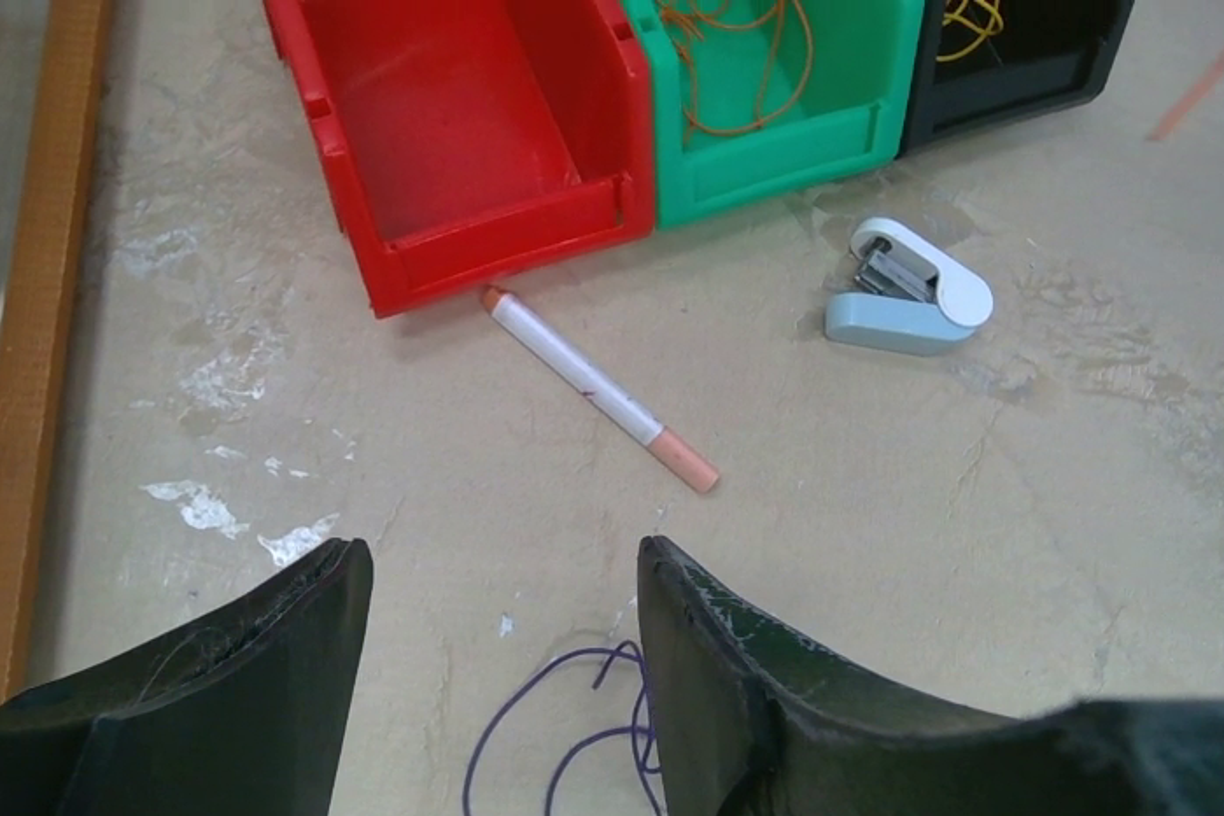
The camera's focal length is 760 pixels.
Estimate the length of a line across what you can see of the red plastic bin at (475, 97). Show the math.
True size ≈ 12.1 cm
Edge pixels: (321, 159), (645, 58)
Size in the image = √((645 − 321)² + (159 − 58)²) = 339 px
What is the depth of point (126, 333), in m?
0.301
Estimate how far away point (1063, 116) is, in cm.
39.2
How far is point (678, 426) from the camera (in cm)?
32.3
